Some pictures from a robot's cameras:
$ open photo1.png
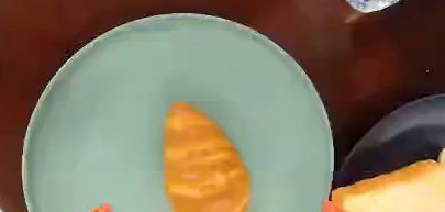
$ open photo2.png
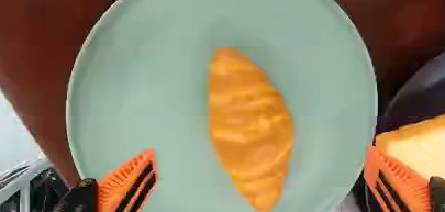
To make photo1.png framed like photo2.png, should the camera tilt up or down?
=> Down.
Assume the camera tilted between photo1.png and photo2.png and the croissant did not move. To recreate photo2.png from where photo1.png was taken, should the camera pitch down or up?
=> Down.
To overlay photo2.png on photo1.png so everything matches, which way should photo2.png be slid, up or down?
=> Down.
